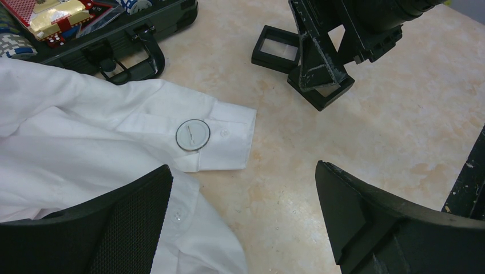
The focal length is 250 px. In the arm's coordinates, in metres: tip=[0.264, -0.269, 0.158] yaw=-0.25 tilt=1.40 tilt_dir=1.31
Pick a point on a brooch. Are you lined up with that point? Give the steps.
Brooch: pixel (193, 135)
Going straight down, the gripper lands at: (238, 219)
Error right in the picture ≈ -0.058 m
Error up in the picture ≈ 0.099 m
Picture right, in the arm's axes = (cos(yaw), sin(yaw)) = (cos(-0.25), sin(-0.25)) = (0.969, -0.247)
Picture up, in the arm's axes = (-sin(yaw), cos(yaw)) = (0.247, 0.969)
Move = error right · picture right + error up · picture up = -0.058 · (0.969, -0.247) + 0.099 · (0.247, 0.969) = (-0.032, 0.110) m
Target = tip + move = (0.264, -0.269) + (-0.032, 0.110) = (0.232, -0.159) m
Length of the move = √((-0.032)² + 0.110²) = 0.115 m
Lined up (within 0.02 m)? 0.115 ≥ 0.02, so no
